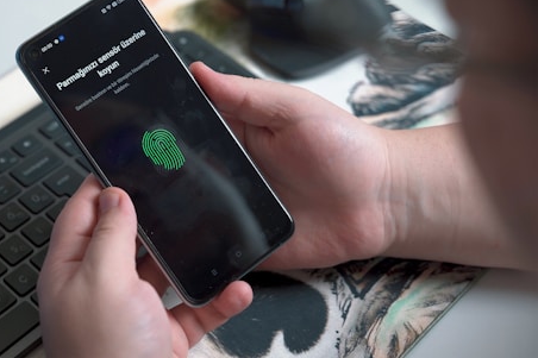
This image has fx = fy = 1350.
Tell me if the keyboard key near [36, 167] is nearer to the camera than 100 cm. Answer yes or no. yes
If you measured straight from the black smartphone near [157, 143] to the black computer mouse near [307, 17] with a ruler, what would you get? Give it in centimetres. 16.6 cm
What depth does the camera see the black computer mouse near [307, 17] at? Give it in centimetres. 82.5 cm
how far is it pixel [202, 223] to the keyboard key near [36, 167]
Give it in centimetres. 11.4 cm
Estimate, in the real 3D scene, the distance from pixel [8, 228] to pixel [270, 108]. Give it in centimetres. 15.9 cm
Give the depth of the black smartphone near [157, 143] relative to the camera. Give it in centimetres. 71.0 cm
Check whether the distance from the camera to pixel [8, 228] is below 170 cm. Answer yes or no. yes
